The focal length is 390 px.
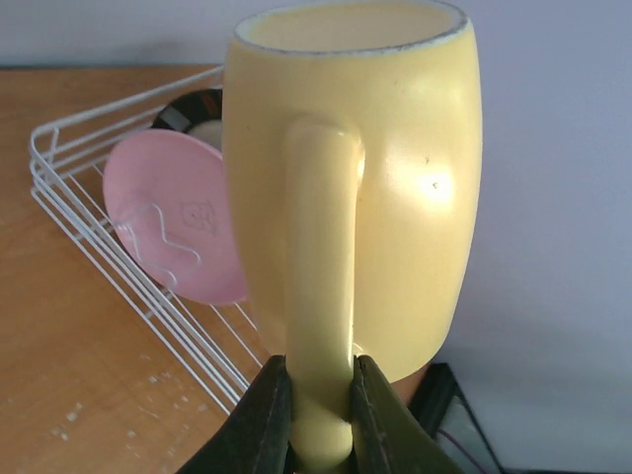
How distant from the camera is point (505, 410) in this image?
0.81 m

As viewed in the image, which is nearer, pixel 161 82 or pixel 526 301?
pixel 161 82

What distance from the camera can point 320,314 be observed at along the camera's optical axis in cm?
7.9

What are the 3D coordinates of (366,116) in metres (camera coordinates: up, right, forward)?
(0.025, 0.011, 0.080)

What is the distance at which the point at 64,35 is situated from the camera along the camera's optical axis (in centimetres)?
44.0

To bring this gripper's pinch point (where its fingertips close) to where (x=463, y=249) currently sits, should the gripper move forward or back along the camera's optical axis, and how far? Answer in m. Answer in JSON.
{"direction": "forward", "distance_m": 0.020}

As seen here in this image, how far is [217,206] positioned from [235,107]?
310 millimetres

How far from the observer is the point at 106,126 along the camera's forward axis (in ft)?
1.60

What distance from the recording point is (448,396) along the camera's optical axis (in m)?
0.81

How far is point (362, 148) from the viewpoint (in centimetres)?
8.2

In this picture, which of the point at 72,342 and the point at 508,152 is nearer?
the point at 72,342

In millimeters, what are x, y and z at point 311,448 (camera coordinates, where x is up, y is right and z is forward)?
(-45, 0, 81)

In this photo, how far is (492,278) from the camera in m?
0.73

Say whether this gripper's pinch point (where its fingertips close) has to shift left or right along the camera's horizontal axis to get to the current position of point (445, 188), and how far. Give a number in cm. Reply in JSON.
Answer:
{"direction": "right", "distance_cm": 3.2}

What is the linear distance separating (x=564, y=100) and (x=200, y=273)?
58.8 cm

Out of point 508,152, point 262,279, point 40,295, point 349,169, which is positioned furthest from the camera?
point 508,152

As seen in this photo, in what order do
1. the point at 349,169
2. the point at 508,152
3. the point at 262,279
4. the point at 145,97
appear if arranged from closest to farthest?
the point at 349,169
the point at 262,279
the point at 145,97
the point at 508,152

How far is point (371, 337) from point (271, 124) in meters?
0.07

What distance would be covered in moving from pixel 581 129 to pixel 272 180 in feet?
2.19

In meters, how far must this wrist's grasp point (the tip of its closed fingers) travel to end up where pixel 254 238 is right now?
0.04

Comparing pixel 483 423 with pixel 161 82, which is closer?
pixel 161 82

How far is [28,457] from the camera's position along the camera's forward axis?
1.086ft

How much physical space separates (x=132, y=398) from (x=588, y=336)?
72.4 centimetres

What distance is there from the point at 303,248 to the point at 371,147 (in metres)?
0.03

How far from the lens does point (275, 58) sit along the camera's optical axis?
81 mm

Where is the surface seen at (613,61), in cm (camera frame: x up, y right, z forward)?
(24.9, 42.5, 54.0)

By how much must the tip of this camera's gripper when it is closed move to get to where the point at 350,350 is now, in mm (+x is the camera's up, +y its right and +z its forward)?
(11, 7, -13)
